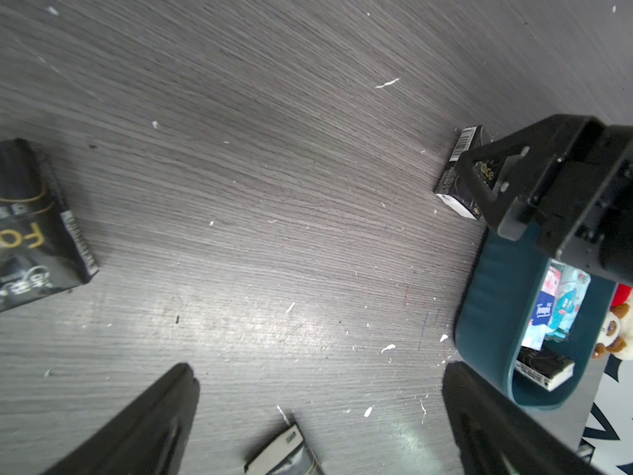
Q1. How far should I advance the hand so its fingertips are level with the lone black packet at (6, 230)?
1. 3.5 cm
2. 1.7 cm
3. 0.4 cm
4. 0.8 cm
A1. 1

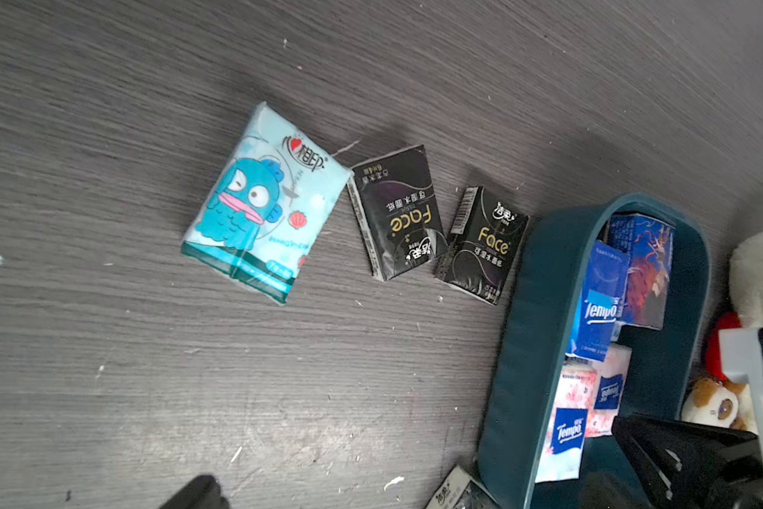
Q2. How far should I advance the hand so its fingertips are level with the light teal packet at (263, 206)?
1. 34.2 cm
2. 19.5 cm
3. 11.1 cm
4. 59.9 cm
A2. 3

